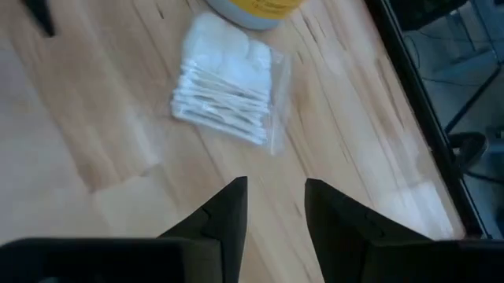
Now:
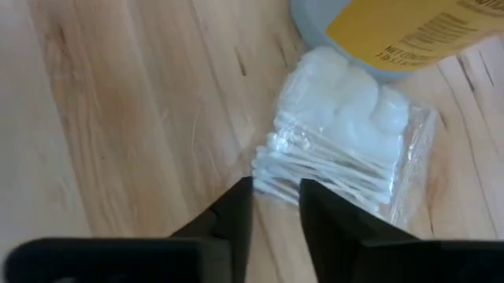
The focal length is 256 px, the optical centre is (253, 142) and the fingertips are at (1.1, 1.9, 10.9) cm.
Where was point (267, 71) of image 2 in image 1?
[179, 17]
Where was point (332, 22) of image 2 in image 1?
out of view
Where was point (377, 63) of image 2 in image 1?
[253, 10]
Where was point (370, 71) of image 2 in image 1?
[244, 25]
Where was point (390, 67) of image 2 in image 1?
[261, 14]
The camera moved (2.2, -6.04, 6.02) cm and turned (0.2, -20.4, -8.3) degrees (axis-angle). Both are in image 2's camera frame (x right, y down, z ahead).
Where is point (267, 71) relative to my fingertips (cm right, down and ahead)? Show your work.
In image 1: (179, 17)
Lens distortion: small
With the camera's turn undone = (179, 17) rotated by (-0.2, 20.4, 8.3) degrees = (290, 19)
Shift in y = 19 − 71 = -52 px
Pixels from centre = 19 − 142 = -123 px
Depth = (focal length × move down − pixels from centre × move ahead) ÷ shift = (256 × (-6.04) − (-123) × 6.02) ÷ (-52) = (-1546.24 − (-740.46)) ÷ (-52) = -805.78 ÷ (-52) = 15.5 cm
Right of the camera = (x − centre x) × depth ÷ focal length = (267 − 253) × 15.5 ÷ 256 = 0.8 cm
Down from the camera = (y − centre y) × depth ÷ focal length = (71 − 142) × 15.5 ÷ 256 = -4.3 cm
From the fingertips = (right, down, depth) − fingertips = (0.8, -4.3, 15.5) − (1.1, 1.9, 10.9) = (-0.3, -6.2, 4.6) cm
Would the fingertips close on that exact spot? no
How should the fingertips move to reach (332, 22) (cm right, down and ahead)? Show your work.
In image 1: out of view, so can't triangulate
Estimated depth ≈ 12.8 cm
Right of the camera = (x − centre x) × depth ÷ focal length = (332 − 253) × 12.8 ÷ 256 = 4.0 cm
Down from the camera = (y − centre y) × depth ÷ focal length = (22 − 142) × 12.8 ÷ 256 = -6.0 cm
From the fingertips = (right, down, depth) − fingertips = (4.0, -6.0, 12.8) − (1.1, 1.9, 10.9) = (2.9, -7.9, 1.9) cm
Would the fingertips close on that exact spot? no
